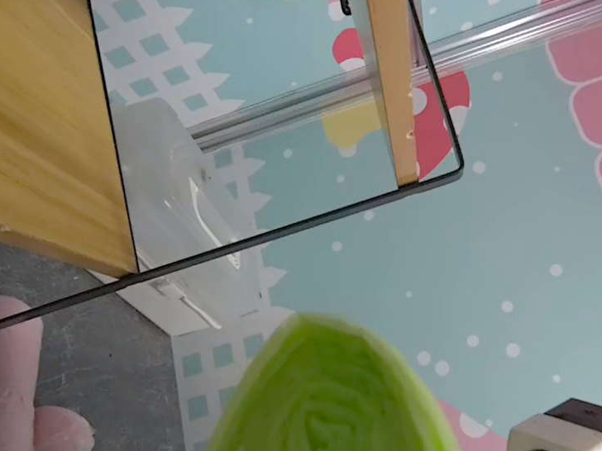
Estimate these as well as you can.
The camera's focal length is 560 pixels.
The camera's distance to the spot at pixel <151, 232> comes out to 57.4 centimetres.
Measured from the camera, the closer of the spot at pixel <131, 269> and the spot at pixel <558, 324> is the spot at pixel <131, 269>.
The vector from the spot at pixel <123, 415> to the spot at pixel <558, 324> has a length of 53.4 centimetres.
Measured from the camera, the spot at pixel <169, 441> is 65.0 centimetres away.
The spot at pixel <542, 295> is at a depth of 70.3 centimetres.
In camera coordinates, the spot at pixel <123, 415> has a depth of 57.7 centimetres.
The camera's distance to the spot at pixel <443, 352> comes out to 70.9 centimetres.
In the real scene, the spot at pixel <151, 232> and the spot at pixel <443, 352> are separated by 39.4 centimetres, point to point.
